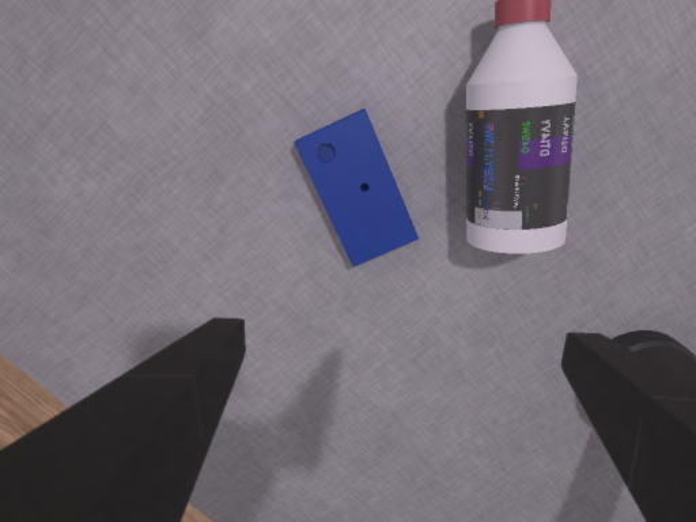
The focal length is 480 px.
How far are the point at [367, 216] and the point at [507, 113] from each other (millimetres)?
Around 109 mm.
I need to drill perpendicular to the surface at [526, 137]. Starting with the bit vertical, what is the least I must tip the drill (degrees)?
Around 12 degrees.
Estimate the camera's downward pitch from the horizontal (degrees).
Around 70 degrees.
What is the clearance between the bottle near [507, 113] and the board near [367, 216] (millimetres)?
Around 32 mm.
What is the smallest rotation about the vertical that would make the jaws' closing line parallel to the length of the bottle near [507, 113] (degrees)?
Around 84 degrees.
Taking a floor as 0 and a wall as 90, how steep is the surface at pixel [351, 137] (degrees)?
Around 0 degrees.
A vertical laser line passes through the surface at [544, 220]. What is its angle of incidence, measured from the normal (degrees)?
Around 13 degrees.
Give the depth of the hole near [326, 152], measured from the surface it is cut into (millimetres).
Around 4 mm.
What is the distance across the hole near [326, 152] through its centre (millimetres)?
Around 12 mm.
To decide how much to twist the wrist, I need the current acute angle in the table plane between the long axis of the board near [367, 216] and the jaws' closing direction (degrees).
Around 65 degrees.
